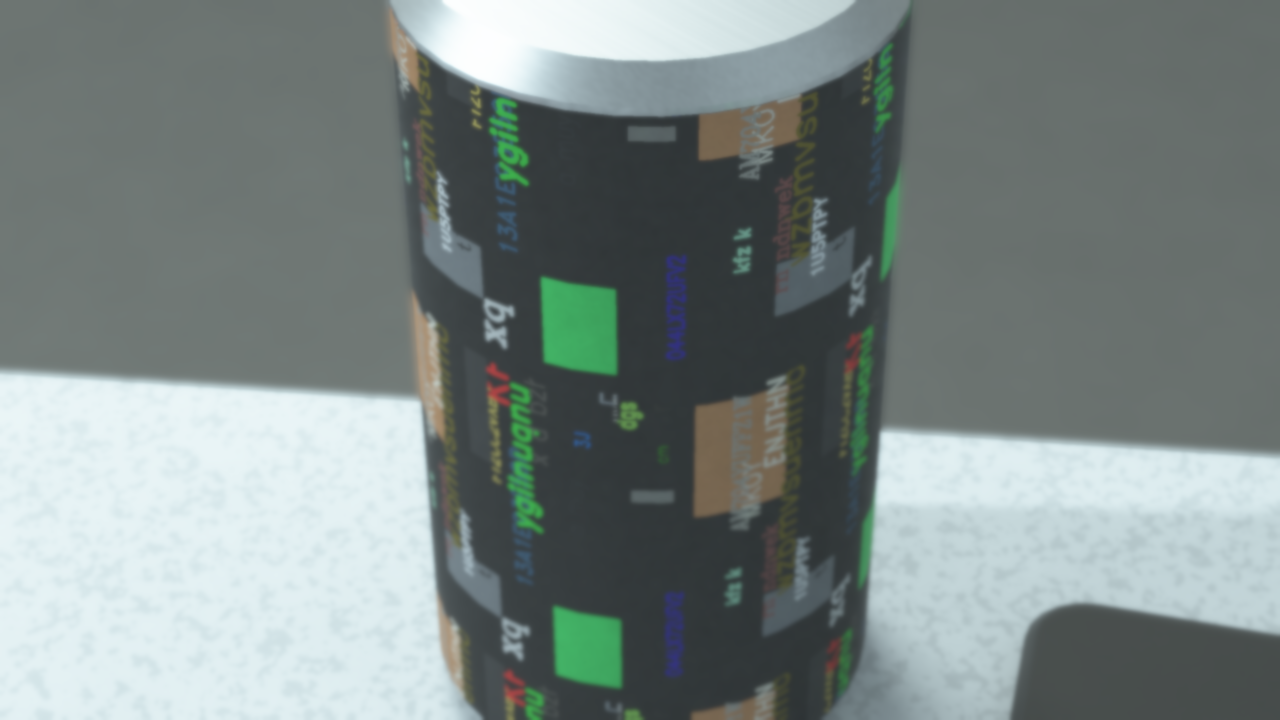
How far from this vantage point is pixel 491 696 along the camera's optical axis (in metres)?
0.34

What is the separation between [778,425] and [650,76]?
2.20 inches

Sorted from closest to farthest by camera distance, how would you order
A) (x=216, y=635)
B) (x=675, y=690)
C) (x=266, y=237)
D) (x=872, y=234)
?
(x=872, y=234), (x=675, y=690), (x=216, y=635), (x=266, y=237)

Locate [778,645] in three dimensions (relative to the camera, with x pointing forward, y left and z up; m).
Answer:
(0.330, -0.019, -0.040)

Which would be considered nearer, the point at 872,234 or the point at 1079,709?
the point at 872,234

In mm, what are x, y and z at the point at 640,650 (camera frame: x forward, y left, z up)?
(323, 0, -40)

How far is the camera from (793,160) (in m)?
0.28

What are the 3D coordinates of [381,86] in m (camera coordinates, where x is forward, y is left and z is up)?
(1.662, 0.182, 0.193)

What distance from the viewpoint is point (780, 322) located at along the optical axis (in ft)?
0.96

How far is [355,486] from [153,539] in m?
0.04

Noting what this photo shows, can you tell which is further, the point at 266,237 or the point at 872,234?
the point at 266,237

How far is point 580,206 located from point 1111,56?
1.47 m

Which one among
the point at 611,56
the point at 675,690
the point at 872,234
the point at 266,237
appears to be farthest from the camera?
the point at 266,237

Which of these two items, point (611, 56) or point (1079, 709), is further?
point (1079, 709)

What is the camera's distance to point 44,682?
362 mm

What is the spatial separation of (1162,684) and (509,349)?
118 mm

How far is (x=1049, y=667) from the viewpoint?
0.35 meters

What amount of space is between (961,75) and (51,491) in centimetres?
133.3

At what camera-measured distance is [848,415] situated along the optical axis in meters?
0.31

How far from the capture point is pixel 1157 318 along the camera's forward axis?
144.5 cm

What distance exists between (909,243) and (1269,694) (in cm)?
117.0

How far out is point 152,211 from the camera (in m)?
1.54

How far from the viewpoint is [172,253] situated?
59.20 inches
